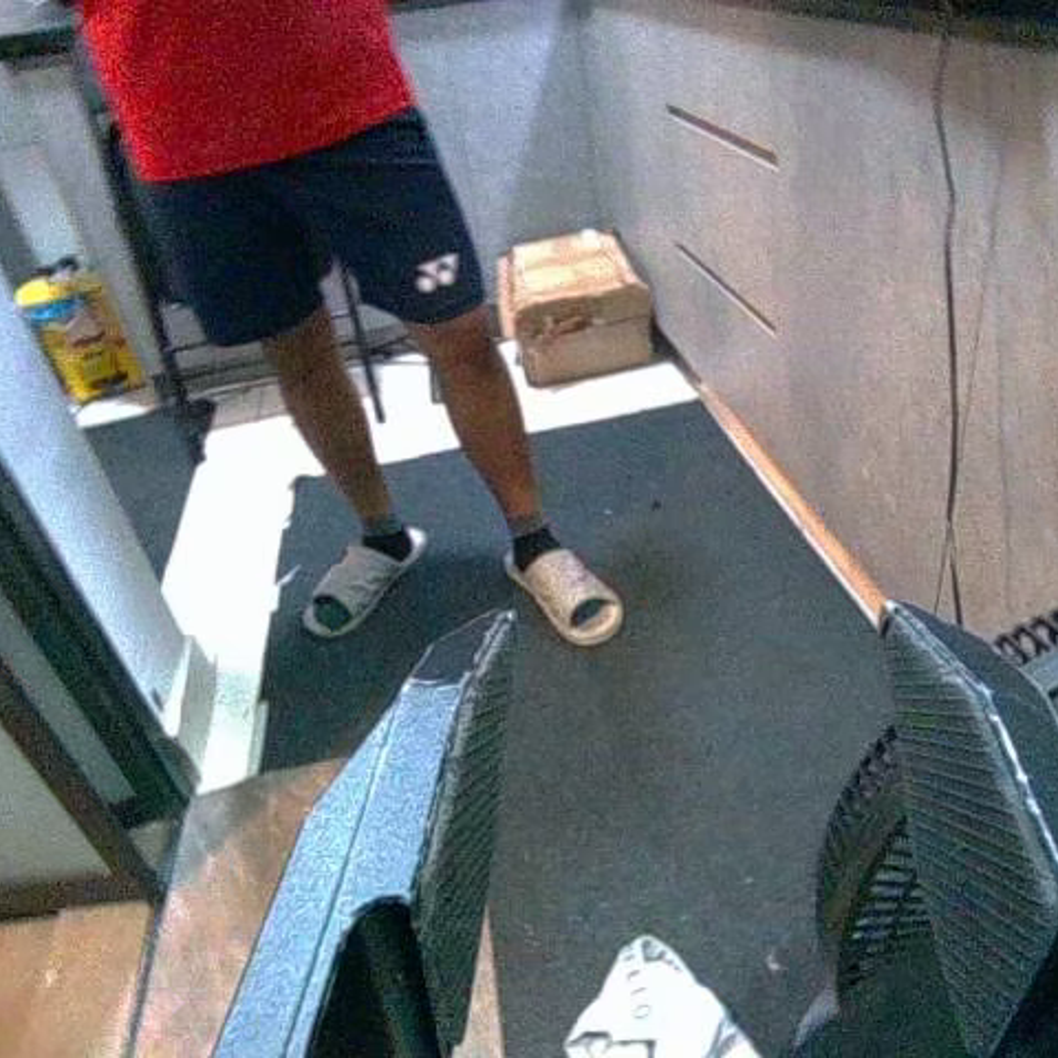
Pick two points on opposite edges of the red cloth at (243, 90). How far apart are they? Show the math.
Real size ~ 32.3 cm
Edges: (106, 90), (408, 90)
Size in the image = 408 - 106 = 302 px
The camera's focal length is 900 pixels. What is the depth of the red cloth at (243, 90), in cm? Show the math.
Distance from the camera = focal length * real size / size in the image = 900 * 32.3 / 302 = 96.3 cm
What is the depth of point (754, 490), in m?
1.488
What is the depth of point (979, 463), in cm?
89.5
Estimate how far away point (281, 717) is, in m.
1.194
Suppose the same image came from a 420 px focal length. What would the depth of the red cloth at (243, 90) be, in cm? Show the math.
Distance from the camera = focal length * real size / size in the image = 420 * 32.3 / 302 = 44.9 cm
